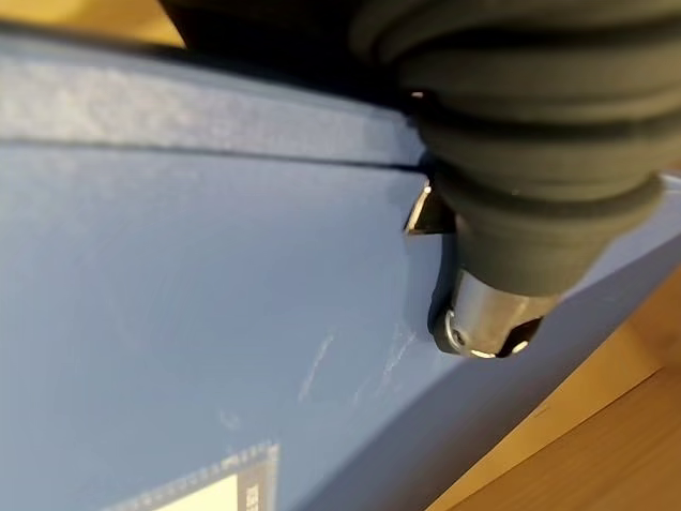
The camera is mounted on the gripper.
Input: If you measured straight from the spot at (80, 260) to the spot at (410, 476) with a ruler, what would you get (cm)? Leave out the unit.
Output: 16.0
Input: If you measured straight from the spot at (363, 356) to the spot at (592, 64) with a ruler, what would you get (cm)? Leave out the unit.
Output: 7.8
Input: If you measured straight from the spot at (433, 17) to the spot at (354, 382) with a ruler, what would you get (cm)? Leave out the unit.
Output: 8.7
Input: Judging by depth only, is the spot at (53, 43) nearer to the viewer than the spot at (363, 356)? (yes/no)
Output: Yes.
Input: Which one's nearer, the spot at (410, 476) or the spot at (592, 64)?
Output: spot at (592, 64)
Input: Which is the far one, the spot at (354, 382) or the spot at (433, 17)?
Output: spot at (354, 382)
